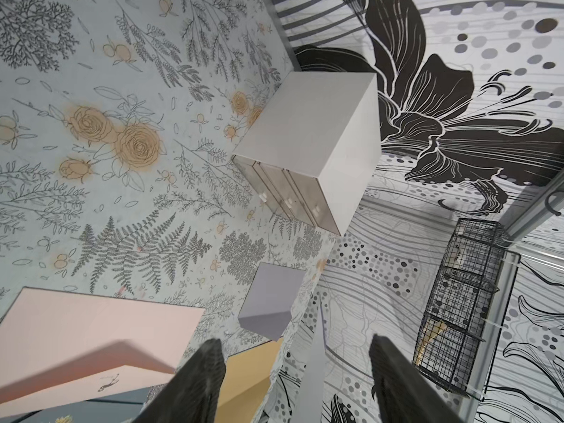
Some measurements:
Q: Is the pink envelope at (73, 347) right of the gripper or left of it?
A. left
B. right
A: A. left
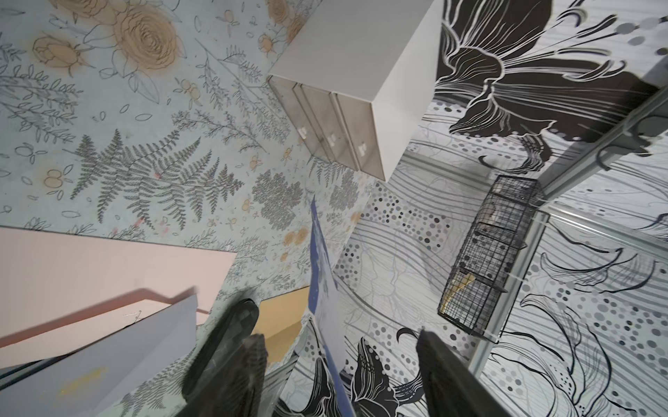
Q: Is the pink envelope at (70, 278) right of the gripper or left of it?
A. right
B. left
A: B. left
